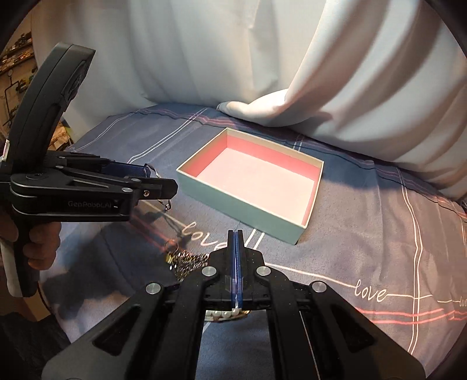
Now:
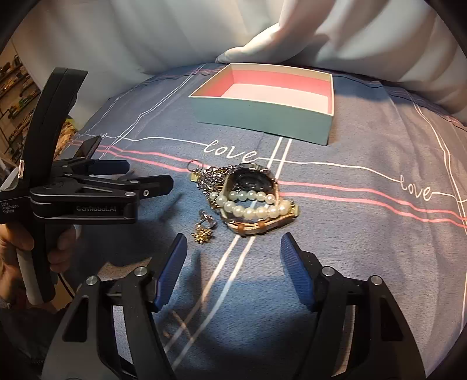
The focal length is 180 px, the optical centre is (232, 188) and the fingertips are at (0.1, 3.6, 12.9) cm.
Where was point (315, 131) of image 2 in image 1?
[286, 234]
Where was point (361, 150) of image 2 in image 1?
[325, 257]
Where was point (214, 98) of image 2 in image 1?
[199, 181]
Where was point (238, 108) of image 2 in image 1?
[219, 198]
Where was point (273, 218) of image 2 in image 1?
[225, 317]
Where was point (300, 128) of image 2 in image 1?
[273, 227]
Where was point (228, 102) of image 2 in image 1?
[211, 190]
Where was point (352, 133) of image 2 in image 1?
[325, 232]
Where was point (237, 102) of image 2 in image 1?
[219, 193]
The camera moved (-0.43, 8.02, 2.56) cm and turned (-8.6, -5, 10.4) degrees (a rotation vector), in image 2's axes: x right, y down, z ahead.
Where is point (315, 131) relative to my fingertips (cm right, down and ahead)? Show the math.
Same point in image 1: (286, 234)
Lens distortion: too large to triangulate
Estimated depth ≈ 19.3 cm
Right of the camera ≈ 10.0 cm
Down from the camera ≈ -6.9 cm
Offset = (right, down, depth) - fingertips = (10.0, -6.9, 19.3) - (0.1, 3.6, 12.9) = (9.9, -10.5, 6.4) cm
Between the fingers? no
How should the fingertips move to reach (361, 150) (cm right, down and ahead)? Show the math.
Same point in image 1: (325, 257)
Lens distortion: too large to triangulate
Estimated depth ≈ 17.8 cm
Right of the camera ≈ 16.0 cm
Down from the camera ≈ -4.8 cm
Offset = (right, down, depth) - fingertips = (16.0, -4.8, 17.8) - (0.1, 3.6, 12.9) = (15.9, -8.4, 4.9) cm
Between the fingers? no
